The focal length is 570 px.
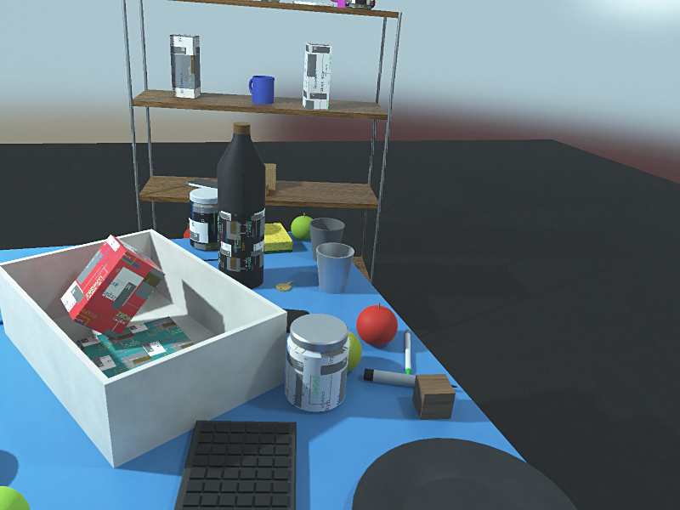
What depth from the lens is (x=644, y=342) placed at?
2.499 m

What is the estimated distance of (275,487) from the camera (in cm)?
63.8

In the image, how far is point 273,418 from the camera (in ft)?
2.517

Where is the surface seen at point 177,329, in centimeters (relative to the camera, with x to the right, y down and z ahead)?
(-26.5, 12.1, 92.5)

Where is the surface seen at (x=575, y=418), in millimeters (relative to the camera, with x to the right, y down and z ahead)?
(823, 571, 1981)

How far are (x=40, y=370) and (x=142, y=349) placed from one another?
0.139m

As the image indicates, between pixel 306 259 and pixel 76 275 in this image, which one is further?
pixel 306 259

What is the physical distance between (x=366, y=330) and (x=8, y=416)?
515 millimetres

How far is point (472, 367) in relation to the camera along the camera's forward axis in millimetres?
2220

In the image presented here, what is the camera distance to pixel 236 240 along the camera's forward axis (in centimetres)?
105.2

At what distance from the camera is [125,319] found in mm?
881

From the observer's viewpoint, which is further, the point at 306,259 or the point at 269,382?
the point at 306,259

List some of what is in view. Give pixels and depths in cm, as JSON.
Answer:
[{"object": "jar", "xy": [203, 219], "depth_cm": 121.2}, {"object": "pen", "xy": [408, 351], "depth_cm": 92.6}, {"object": "sponge", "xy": [276, 239], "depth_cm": 126.6}, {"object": "bottle", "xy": [241, 209], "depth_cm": 102.8}]

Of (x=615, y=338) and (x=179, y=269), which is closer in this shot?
(x=179, y=269)

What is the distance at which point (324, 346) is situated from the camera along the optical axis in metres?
0.739

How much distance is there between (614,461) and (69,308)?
1690 mm

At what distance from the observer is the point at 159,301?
3.370 feet

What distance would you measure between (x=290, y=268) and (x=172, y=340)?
36.2cm
